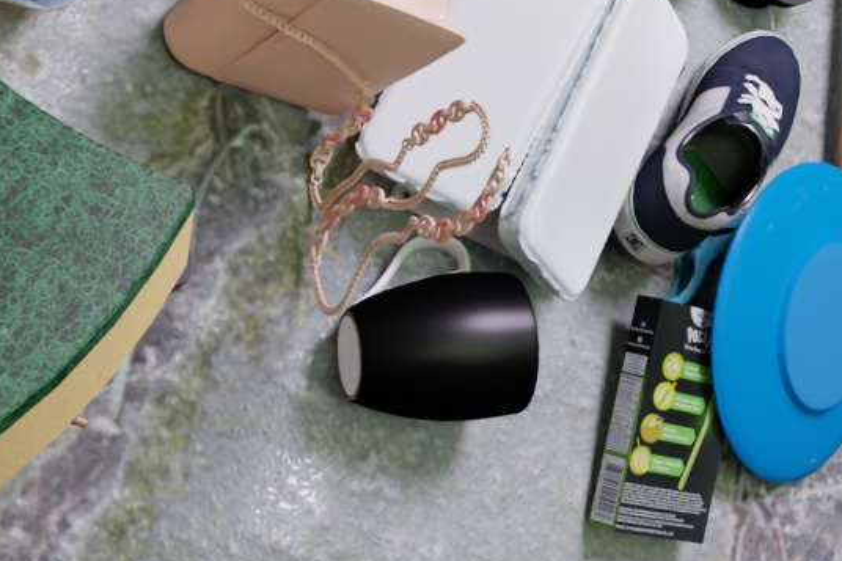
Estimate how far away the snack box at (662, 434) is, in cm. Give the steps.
Endpoints: (684, 304), (645, 535)
Actual size ≈ 15.3 cm
Size in pixels = √((684 − 645)² + (535 − 304)²) = 234 px
Focal length ≈ 1440 px
Depth = focal length × actual size ÷ size in pixels = 1440 × 15.3 ÷ 234 = 94.2 cm
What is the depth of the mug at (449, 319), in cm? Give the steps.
Endpoints: (335, 334), (538, 334)
Actual size ≈ 11.8 cm
Size in pixels = 538 − 335 = 203 px
Depth = focal length × actual size ÷ size in pixels = 1440 × 11.8 ÷ 203 = 83.7 cm
